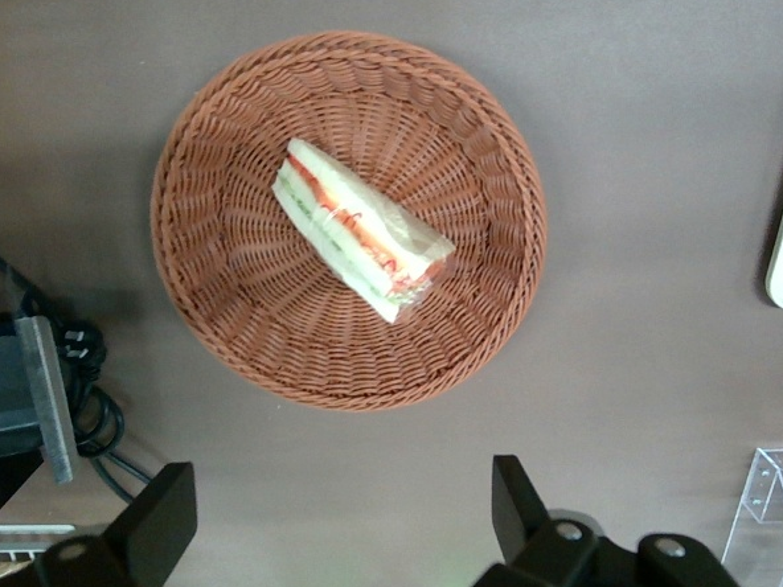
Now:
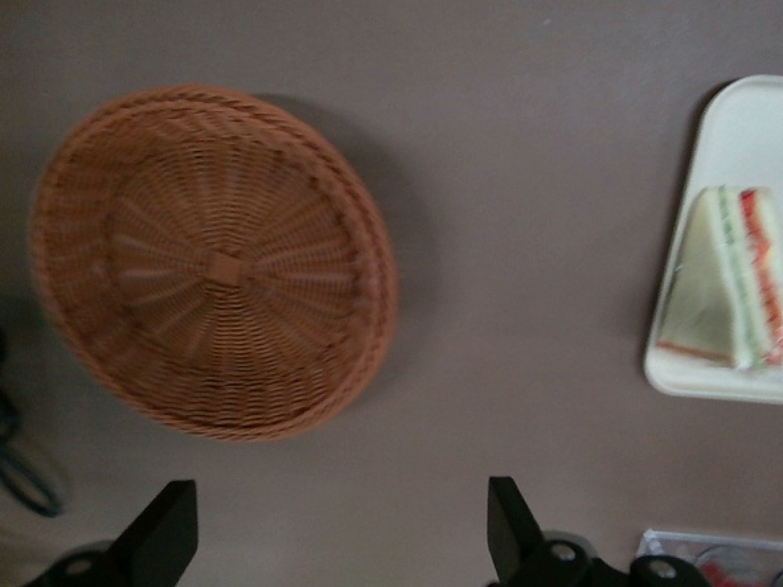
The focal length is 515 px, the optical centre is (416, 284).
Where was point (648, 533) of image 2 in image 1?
[758, 452]
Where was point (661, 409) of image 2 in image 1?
[778, 328]
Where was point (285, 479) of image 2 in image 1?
[407, 445]
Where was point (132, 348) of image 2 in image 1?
[255, 327]
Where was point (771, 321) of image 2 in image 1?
out of view
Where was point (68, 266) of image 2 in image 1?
[188, 246]
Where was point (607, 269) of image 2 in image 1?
[731, 194]
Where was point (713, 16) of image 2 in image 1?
out of view
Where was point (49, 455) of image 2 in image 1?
[157, 452]
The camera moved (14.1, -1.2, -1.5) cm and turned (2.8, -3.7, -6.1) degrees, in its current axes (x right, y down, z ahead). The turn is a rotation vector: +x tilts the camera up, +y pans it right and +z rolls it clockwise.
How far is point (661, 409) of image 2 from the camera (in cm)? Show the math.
In image 1: (778, 328)
Lens distortion: small
With the camera's turn undone = (778, 328) rotated by (-2.8, 3.7, 6.1) degrees = (824, 399)
Shift in x = 824 - 661 = 163 px
Pixels from centre = 824 - 416 = 408 px
Depth = (focal length * move right - pixels from centre * move ahead) / shift = (515 * 14.1 - 408 * (-1.5)) / 163 = (7261.5 - (-612)) / 163 = 7873.5 / 163 = 48.3 cm
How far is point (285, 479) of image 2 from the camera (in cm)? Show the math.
In image 1: (407, 445)
Lens distortion: small
With the camera's turn undone = (407, 445) rotated by (-2.8, 3.7, 6.1) degrees = (422, 473)
Shift in x = 422 - 285 = 137 px
Pixels from centre = 422 - 416 = 6 px
Depth = (focal length * move right - pixels from centre * move ahead) / shift = (515 * 14.1 - 6 * (-1.5)) / 137 = (7261.5 - (-9)) / 137 = 7270.5 / 137 = 53.1 cm
